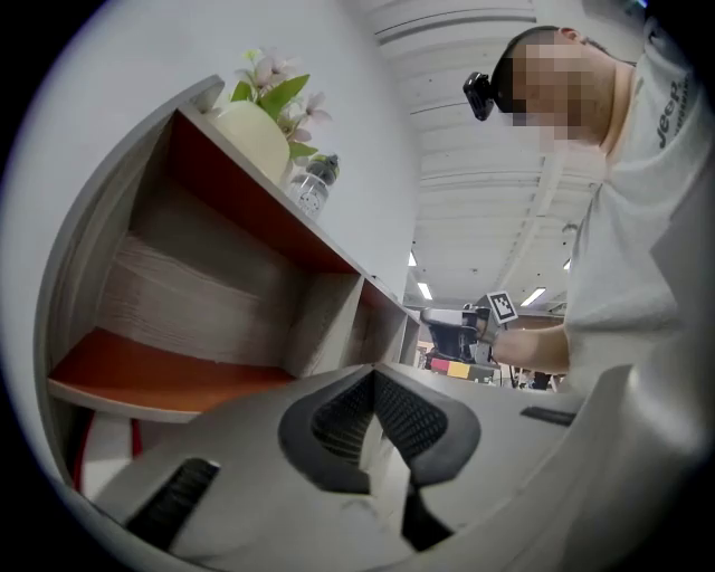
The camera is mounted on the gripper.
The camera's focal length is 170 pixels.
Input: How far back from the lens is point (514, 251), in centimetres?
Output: about 219.9 cm
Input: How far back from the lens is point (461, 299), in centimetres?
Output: about 487.2 cm
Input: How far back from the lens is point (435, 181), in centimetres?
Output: about 163.4 cm
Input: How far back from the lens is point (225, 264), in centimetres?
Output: about 20.2 cm
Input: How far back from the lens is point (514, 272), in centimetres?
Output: about 262.3 cm
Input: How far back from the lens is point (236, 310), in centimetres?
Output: about 22.1 cm
